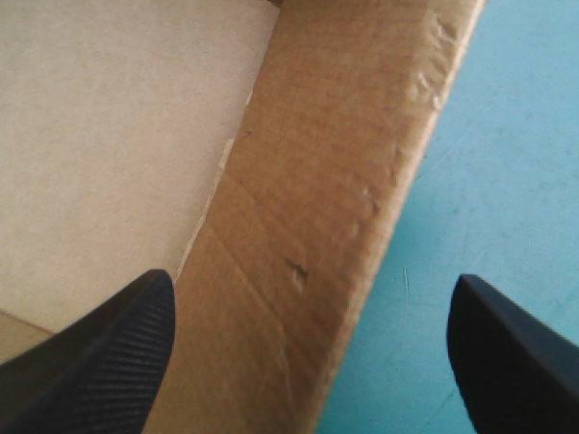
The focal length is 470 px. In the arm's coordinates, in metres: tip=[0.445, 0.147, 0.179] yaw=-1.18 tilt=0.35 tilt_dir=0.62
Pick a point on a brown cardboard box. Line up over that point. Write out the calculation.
Brown cardboard box: at (131, 70)
Spot straight below the gripper: (311, 305)
Gap right in the picture ≈ -0.089 m
Gap up in the picture ≈ 0.078 m
Picture right, in the arm's axes = (cos(yaw), sin(yaw)) = (cos(-1.18), sin(-1.18)) = (0.381, -0.925)
Picture up, in the arm's axes = (-sin(yaw), cos(yaw)) = (0.925, 0.381)
Move = gap right * picture right + gap up * picture up = -0.089 * (0.381, -0.925) + 0.078 * (0.925, 0.381) = (0.038, 0.112) m
Target = tip + move = (0.445, 0.147) + (0.038, 0.112) = (0.483, 0.259) m
Length of the move = sqrt(0.038^2 + 0.112^2) = 0.118 m
Lined up before moving (within 0.02 m)? 0.118 >= 0.02, so no
